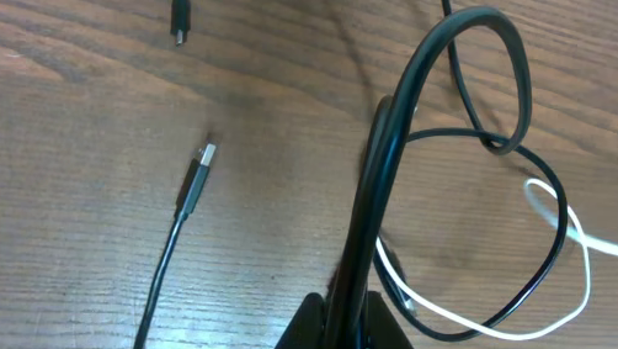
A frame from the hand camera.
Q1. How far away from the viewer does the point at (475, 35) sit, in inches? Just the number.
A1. 10.5

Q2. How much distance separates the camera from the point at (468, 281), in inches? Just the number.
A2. 10.2

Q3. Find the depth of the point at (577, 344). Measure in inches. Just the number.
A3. 10.7

